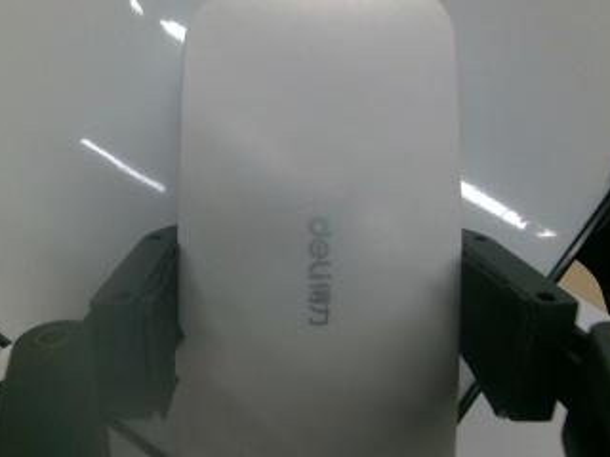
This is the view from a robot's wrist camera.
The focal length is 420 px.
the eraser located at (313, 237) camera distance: 3.4 in.
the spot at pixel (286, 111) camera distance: 3.5 in.
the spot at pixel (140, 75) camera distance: 4.8 in.
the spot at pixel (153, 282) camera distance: 2.9 in.
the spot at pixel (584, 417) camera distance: 2.6 in.
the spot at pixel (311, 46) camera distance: 3.6 in.
